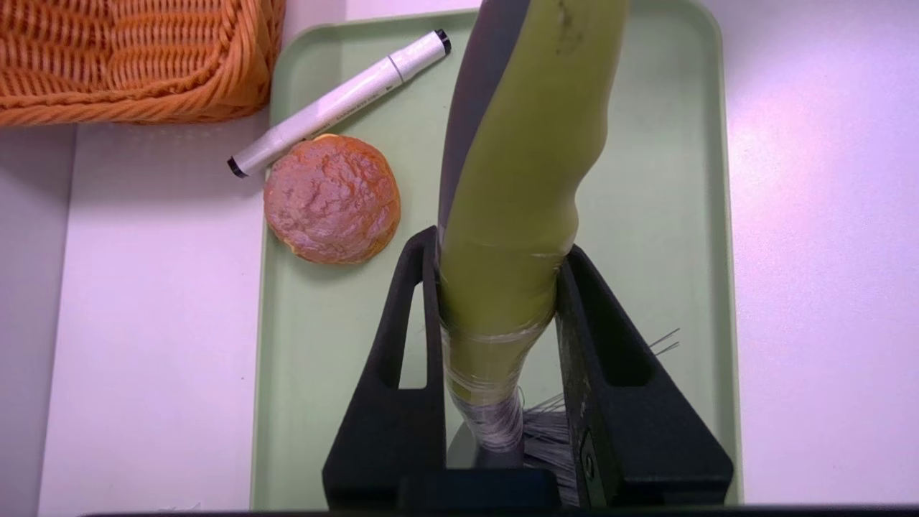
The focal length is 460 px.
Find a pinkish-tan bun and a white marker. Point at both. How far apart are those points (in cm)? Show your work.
Pinkish-tan bun: at (332, 199), depth ≈ 23.0 cm
White marker: at (337, 103), depth ≈ 27.3 cm
Difference across the image ≈ 6.3 cm
Depth difference = 27.3 − 23.0 = 4.3 cm
Straight-line distance = √(difference across the image² + depth difference²) = √(6.3² + 4.3²) = 7.6 cm
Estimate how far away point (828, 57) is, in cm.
24.7
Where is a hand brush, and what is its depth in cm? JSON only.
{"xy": [528, 143], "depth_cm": 9.2}
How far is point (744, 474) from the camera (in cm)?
23.6
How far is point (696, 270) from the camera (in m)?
0.248
